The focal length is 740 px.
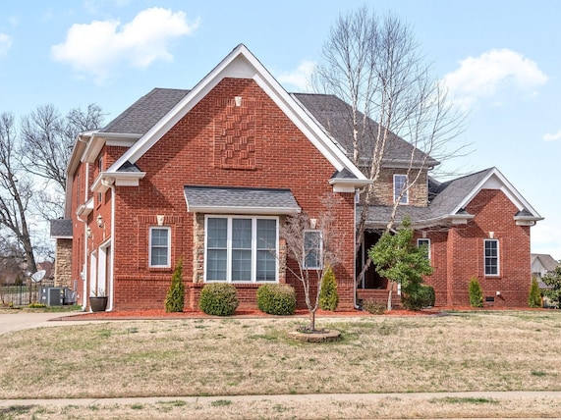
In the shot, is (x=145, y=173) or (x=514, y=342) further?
(x=145, y=173)

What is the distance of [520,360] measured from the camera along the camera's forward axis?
1687cm

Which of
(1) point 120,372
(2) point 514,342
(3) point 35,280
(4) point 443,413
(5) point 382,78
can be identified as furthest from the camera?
(3) point 35,280

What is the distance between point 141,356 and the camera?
15.9 metres

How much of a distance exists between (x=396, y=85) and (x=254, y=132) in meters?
8.57

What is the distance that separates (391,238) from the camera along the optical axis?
83.7 ft

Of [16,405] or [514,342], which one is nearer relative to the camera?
[16,405]

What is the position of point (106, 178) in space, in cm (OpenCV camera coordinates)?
(-562, -103, 2385)

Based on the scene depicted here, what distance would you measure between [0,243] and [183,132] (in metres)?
37.2

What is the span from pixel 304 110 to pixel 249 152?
92.9 inches

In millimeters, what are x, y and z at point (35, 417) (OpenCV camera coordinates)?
(-3763, 3196, 11377)

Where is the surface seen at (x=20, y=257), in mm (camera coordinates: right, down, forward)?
(-20007, 3661, 56852)

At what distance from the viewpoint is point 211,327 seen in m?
19.1

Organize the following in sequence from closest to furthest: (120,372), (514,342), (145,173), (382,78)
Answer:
(120,372) < (514,342) < (145,173) < (382,78)

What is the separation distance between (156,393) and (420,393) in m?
4.90

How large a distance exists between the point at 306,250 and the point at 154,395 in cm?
1075

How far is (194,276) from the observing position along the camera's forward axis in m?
23.7

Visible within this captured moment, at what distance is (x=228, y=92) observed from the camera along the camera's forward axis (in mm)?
24774

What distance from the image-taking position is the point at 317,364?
51.3 ft

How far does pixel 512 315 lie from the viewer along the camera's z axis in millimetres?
25136

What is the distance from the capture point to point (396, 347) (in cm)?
1737

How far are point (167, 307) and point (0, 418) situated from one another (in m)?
11.5
